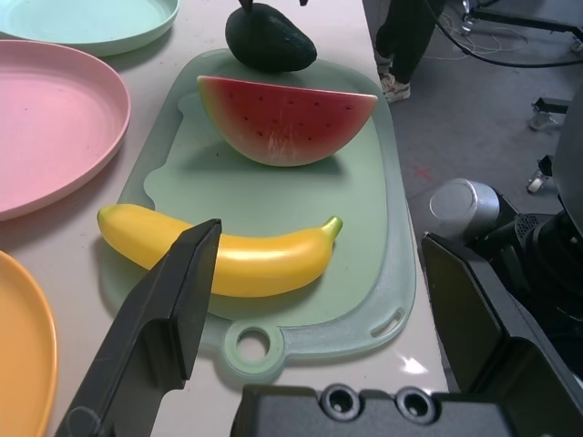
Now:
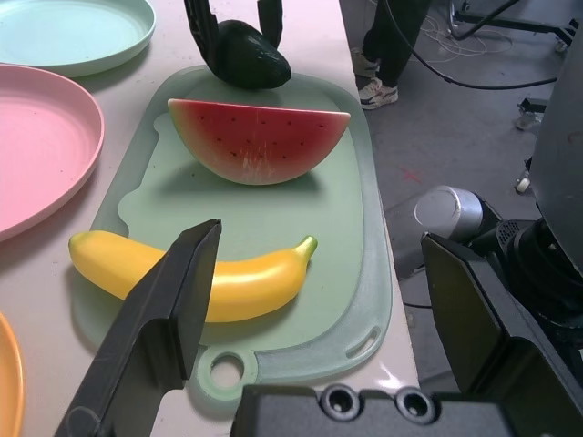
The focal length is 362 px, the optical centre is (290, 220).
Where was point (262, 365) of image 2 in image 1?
[288, 341]
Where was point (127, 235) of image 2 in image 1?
[154, 208]
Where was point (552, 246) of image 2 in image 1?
[573, 239]
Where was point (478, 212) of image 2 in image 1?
[495, 205]
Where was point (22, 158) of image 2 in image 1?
[49, 133]
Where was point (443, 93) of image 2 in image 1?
[456, 91]
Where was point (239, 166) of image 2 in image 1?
[264, 146]
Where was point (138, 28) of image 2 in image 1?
[161, 11]
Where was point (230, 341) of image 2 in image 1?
[257, 316]
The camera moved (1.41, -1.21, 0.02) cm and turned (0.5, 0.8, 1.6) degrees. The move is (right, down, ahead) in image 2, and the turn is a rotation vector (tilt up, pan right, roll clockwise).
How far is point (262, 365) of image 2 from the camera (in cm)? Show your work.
Same point in image 1: (288, 341)
Lens distortion: small
Corrected for the turn = (288, 341) rotated by (-0.5, -0.8, -1.6) degrees = (286, 345)
Shift in x = 286 - 262 = 24 px
Pixels from centre = 286 - 290 = -4 px
Depth = (focal length * move right - pixels from centre * move ahead) / shift = (362 * 1.41 - (-4) * 0.02) / 24 = (510.42 - (-0.08)) / 24 = 510.5 / 24 = 21.3 cm
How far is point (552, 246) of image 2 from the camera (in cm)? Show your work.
Same point in image 1: (573, 239)
Lens distortion: small
Corrected for the turn = (573, 239) rotated by (-0.5, -0.8, -1.6) degrees = (566, 234)
Shift in x = 566 - 552 = 14 px
Pixels from centre = 566 - 290 = 276 px
Depth = (focal length * move right - pixels from centre * move ahead) / shift = (362 * 1.41 - 276 * 0.02) / 14 = (510.42 - 5.52) / 14 = 504.9 / 14 = 36.1 cm
